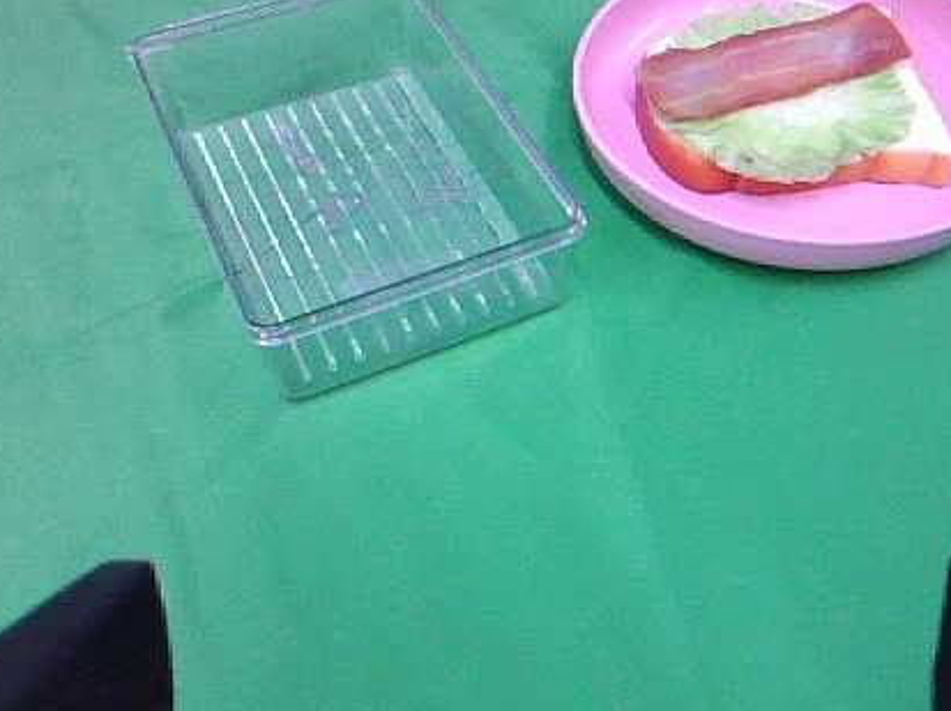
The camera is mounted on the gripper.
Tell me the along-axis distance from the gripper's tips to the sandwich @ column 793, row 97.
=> about 41.8 centimeters
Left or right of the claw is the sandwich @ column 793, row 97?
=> right
